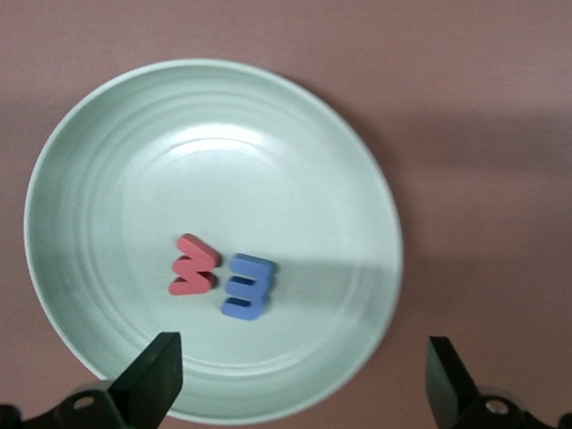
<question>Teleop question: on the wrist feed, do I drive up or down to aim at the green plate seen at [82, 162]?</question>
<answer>up</answer>
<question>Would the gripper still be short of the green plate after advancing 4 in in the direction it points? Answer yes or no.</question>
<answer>No.</answer>
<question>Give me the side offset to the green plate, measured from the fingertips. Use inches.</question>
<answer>left: 4.9</answer>
